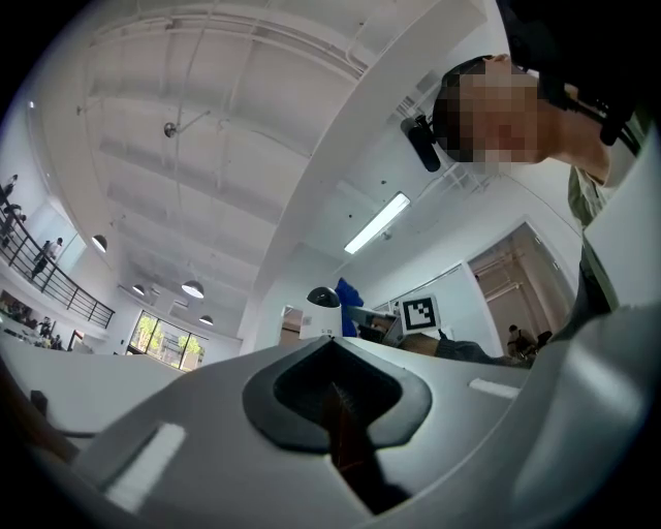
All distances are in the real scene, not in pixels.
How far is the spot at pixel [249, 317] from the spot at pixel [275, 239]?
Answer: 8.6 feet
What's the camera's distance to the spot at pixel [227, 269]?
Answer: 12.9 feet
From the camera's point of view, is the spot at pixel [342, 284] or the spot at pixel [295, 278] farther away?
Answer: the spot at pixel [295, 278]
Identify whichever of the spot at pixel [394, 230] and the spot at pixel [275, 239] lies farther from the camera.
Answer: the spot at pixel [394, 230]
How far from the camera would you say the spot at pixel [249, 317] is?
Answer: 10.0 feet
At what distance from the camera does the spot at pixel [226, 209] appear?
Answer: 8.9 feet
